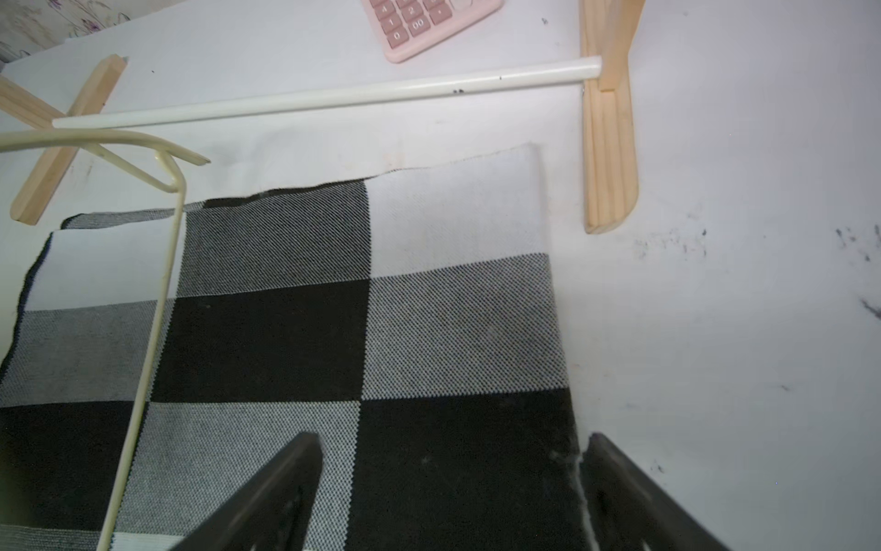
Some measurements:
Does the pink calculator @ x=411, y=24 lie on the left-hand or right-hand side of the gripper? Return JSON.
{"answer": "left"}
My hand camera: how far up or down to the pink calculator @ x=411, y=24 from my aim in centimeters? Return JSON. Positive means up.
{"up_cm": 15.3}
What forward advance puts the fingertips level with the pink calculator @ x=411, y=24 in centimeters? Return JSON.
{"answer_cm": 28.5}
